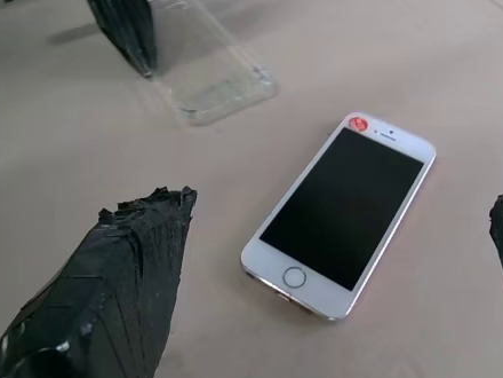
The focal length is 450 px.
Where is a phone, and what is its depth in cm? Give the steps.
Pixel: (340, 218)
Opposite edges: (293, 184), (391, 239)
Size in the image = sqrt((391 - 293)**2 + (239 - 184)**2) = 112 px
Physical size ~ 5.6 cm
Depth = focal length * physical size / size in the image = 450 * 5.6 / 112 = 22.5 cm
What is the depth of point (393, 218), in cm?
22.3
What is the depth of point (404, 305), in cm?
20.1
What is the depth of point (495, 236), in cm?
10.2
